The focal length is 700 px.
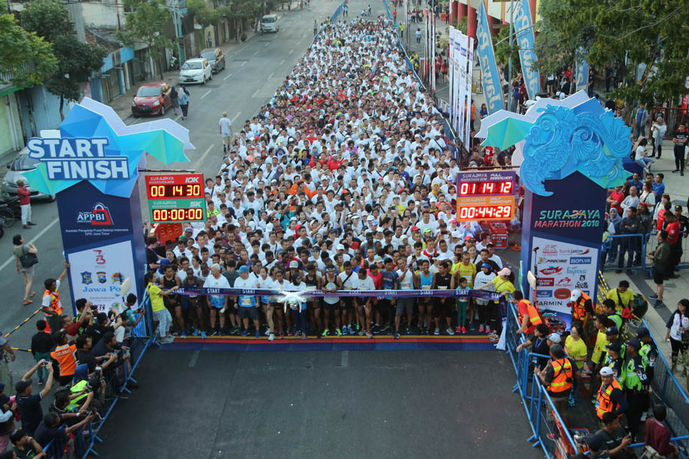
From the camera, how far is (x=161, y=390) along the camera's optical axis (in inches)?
459

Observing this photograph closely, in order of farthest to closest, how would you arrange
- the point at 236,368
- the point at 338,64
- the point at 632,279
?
the point at 338,64
the point at 632,279
the point at 236,368

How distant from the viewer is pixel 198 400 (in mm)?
11336

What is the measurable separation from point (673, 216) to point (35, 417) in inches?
476

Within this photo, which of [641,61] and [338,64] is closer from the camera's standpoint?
[641,61]

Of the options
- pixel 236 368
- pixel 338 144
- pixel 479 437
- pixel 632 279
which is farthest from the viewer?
pixel 338 144

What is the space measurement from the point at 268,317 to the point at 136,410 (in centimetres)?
305

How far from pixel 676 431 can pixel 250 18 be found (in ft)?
210

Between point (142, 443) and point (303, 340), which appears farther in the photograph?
point (303, 340)

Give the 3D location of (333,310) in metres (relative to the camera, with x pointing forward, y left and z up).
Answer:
(13.32, 0.21, -1.54)

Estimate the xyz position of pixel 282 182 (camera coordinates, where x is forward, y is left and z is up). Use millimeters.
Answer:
(17867, 1582, 1212)

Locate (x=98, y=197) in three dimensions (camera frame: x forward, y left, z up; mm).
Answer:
(13027, 4588, 595)

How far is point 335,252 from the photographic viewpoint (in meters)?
14.2

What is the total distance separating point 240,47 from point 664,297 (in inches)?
2016

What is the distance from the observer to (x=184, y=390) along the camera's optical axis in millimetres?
11646

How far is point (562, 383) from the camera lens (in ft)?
32.2

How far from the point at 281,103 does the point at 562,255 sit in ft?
57.5

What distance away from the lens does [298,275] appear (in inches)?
514

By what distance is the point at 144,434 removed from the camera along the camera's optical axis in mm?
10446

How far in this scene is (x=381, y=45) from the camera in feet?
158

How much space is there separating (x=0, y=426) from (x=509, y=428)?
7.10 meters

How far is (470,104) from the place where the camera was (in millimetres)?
19577

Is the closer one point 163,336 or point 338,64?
point 163,336
